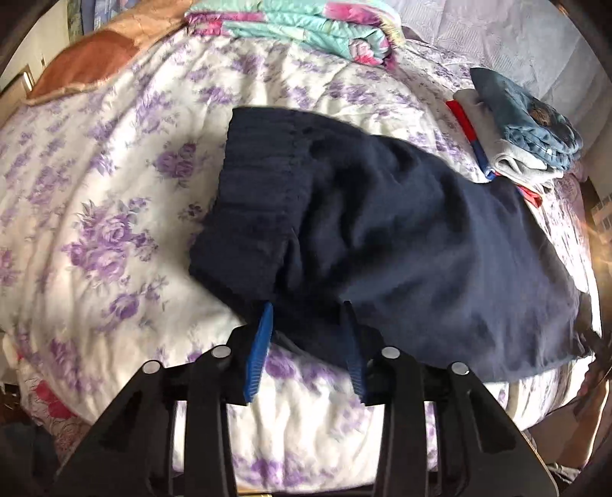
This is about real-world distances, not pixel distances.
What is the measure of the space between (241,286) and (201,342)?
42 millimetres

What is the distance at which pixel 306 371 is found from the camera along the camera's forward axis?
0.406 ft

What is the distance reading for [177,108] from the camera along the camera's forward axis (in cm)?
18.8

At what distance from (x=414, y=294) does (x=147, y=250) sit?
0.574 feet

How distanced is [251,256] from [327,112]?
0.192m

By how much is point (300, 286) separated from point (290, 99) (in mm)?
208

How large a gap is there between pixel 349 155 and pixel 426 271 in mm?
90

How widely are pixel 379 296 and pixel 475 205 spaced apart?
13.8 cm

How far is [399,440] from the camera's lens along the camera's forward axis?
0.131ft

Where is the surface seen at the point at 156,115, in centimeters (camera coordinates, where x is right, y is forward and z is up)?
(-15.4, 17.9, 14.1)

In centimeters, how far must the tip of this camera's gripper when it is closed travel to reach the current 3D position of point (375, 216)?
7.2

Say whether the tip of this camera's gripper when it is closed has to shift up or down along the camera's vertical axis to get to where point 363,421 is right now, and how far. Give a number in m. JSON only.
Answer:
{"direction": "down", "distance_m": 0.071}

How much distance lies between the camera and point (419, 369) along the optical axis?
0.209 feet

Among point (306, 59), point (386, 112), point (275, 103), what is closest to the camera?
point (275, 103)

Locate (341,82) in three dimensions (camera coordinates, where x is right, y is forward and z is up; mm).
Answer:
(51, 262, 234)

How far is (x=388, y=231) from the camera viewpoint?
0.468 ft

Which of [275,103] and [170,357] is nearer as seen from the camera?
[170,357]

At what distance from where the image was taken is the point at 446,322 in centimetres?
13.2

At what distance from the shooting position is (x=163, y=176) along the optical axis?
0.506 ft

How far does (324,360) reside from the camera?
12.4cm

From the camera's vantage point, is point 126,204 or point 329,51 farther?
point 329,51

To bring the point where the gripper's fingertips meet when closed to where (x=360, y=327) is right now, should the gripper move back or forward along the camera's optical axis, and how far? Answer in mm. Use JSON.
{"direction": "back", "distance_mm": 38}

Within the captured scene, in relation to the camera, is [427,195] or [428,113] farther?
[428,113]

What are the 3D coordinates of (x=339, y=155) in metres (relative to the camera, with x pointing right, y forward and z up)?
(0.021, 0.135, 0.059)

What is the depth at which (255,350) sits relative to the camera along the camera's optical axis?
0.261 feet

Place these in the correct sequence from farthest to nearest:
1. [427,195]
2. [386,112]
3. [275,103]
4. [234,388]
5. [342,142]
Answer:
[386,112]
[275,103]
[427,195]
[342,142]
[234,388]

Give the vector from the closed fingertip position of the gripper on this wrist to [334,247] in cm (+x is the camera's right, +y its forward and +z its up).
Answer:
(1.7, 0.3, 3.7)
